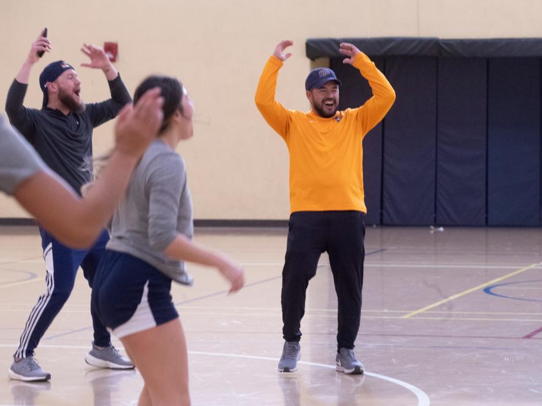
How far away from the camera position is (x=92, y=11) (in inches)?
1363

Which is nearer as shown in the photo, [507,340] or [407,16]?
[507,340]

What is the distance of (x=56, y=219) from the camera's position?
12.0 feet

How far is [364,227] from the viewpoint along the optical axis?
11432 millimetres

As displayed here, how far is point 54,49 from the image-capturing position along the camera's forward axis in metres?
34.9

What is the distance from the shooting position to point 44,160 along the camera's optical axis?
10901mm

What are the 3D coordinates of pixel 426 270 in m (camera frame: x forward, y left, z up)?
(21.73, -1.89, -0.82)

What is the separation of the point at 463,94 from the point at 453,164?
4.65 ft

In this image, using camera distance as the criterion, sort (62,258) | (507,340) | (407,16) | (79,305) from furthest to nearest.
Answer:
1. (407,16)
2. (79,305)
3. (507,340)
4. (62,258)

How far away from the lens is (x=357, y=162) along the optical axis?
11.4 meters

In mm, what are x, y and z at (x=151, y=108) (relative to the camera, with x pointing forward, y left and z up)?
(3800, 255, 201)

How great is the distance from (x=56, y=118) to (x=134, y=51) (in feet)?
76.7

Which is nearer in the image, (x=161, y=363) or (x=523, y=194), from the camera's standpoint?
(x=161, y=363)

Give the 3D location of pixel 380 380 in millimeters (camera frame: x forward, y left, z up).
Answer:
(10760, -660, -1073)

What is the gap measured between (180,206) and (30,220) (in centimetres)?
3008

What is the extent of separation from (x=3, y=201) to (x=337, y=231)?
2552 centimetres

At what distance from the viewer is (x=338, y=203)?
439 inches

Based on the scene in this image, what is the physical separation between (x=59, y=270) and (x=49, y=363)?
1315mm

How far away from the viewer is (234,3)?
3400cm

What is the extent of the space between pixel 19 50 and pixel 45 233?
2494cm

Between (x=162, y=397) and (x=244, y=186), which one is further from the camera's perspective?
(x=244, y=186)

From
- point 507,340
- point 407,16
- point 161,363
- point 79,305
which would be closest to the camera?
point 161,363

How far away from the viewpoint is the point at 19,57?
35.3 metres
